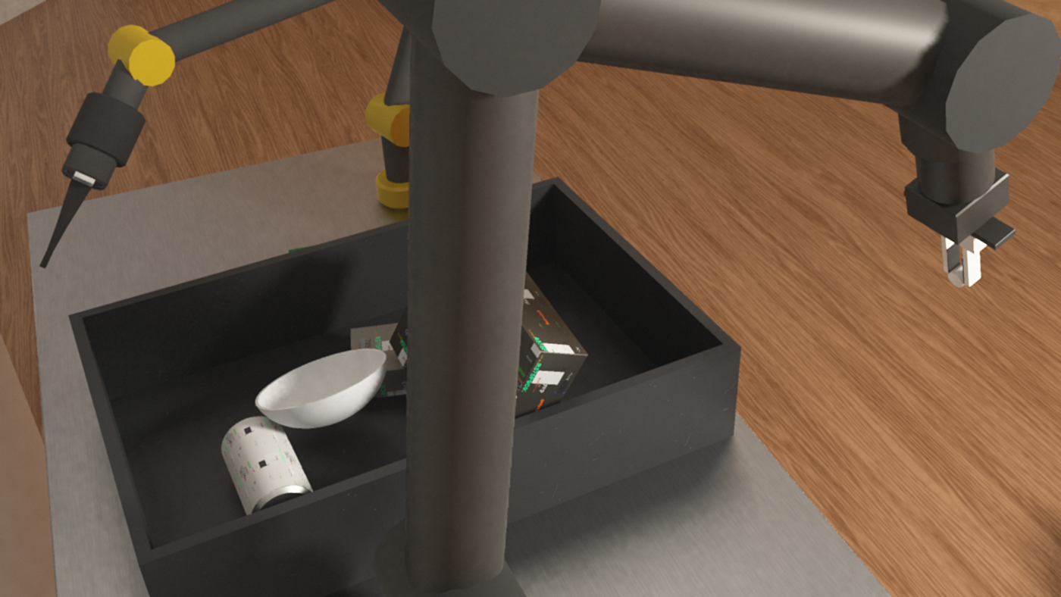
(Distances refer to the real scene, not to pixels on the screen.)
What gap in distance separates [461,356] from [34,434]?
1.309 meters

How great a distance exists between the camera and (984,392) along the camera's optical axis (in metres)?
2.208

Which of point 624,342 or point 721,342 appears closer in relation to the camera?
point 721,342

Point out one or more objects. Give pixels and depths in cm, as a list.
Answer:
- bowl (322, 386): 125.3 cm

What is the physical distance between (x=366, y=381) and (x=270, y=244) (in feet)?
1.597

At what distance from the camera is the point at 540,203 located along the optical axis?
56.75 inches

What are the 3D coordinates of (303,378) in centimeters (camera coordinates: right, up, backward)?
(-24.9, -8.8, -125.3)

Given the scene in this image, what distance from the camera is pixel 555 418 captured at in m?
1.084

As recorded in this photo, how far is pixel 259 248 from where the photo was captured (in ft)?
5.118

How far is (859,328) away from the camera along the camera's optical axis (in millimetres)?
2387

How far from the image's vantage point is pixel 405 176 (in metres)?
1.616

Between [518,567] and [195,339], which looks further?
[195,339]

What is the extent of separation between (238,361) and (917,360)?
57.69 inches

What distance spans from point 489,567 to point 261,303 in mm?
562

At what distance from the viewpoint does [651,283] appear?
1.267 meters

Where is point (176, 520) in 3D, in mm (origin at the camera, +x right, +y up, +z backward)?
(-356, -223, -1149)

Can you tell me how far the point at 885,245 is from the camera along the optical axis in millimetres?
2637

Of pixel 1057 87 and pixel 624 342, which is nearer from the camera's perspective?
pixel 624 342
